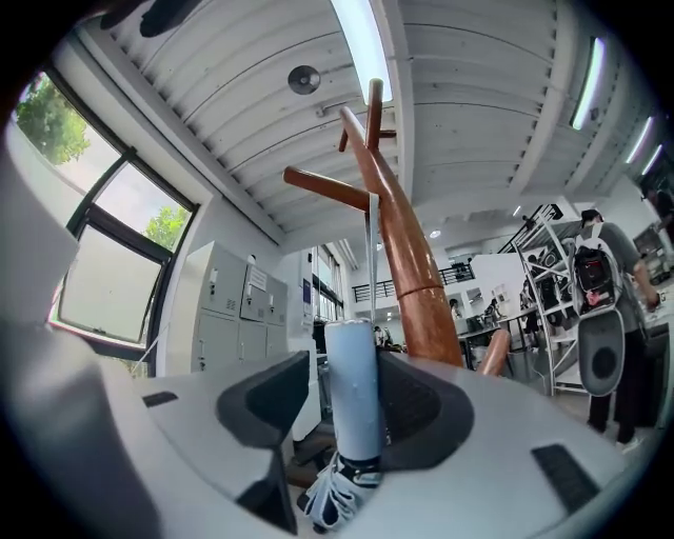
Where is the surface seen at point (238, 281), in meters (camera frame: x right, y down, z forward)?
(-0.733, 0.058, 1.036)

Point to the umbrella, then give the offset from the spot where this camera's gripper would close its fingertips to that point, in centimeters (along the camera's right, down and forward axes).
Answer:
[353, 393], offset (1.5, 2.3, -1.9)

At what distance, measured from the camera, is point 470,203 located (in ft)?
5.878

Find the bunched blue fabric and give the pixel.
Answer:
[331,495]

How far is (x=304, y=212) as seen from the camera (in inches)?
84.02

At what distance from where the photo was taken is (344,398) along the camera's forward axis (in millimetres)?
88

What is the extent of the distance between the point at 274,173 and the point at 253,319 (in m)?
1.530

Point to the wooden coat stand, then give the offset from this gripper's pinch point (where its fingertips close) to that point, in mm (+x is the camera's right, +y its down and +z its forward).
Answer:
(405, 247), offset (51, -70, -6)

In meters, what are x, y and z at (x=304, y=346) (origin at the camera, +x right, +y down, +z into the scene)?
(-0.391, 0.818, 1.663)

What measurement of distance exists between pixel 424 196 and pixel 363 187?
0.872 meters

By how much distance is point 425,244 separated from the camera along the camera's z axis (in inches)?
3.97

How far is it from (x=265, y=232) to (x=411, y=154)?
1972 millimetres

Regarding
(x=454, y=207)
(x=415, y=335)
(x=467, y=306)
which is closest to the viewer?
(x=415, y=335)

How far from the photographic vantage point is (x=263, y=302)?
4.099ft

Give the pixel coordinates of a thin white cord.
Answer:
(372, 262)

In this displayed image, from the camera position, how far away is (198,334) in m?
0.669

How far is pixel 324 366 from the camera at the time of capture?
78.78 inches

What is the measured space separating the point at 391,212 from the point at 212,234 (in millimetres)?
1763

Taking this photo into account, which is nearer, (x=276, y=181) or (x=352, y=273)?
(x=276, y=181)

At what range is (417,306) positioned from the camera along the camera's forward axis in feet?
0.280

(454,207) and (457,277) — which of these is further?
(457,277)
